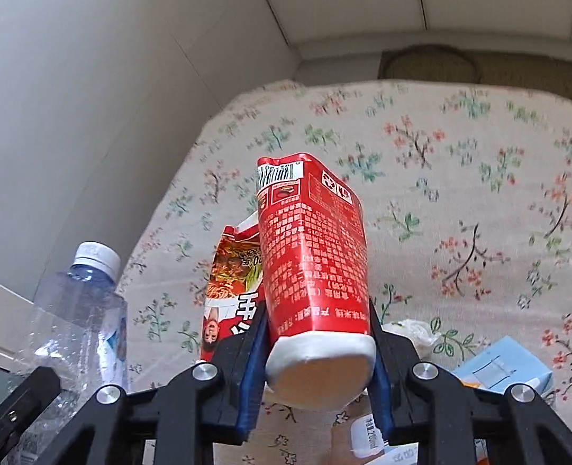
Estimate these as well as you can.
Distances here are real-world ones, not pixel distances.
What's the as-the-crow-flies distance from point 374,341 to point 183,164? 0.365 m
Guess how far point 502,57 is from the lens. 0.611 m
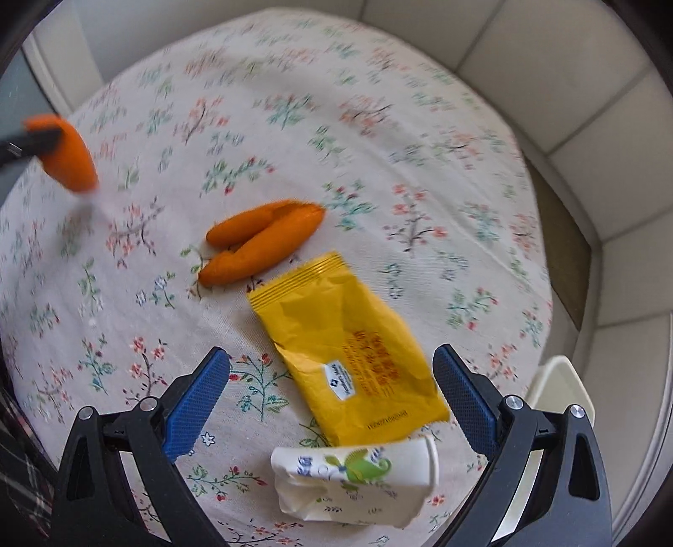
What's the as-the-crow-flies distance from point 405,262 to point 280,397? 0.119 m
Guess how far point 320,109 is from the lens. 0.191 m
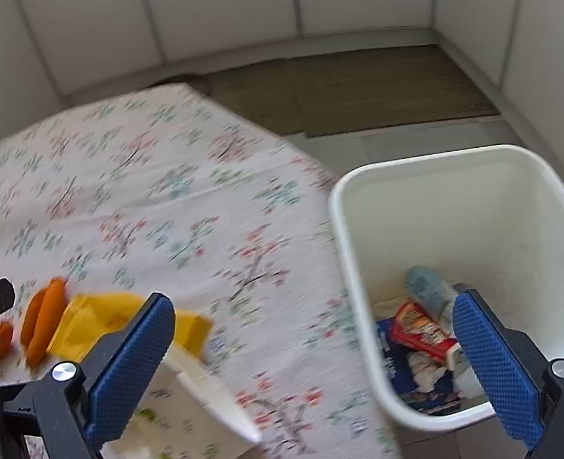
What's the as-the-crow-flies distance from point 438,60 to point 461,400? 0.905 m
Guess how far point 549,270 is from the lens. 0.279 m
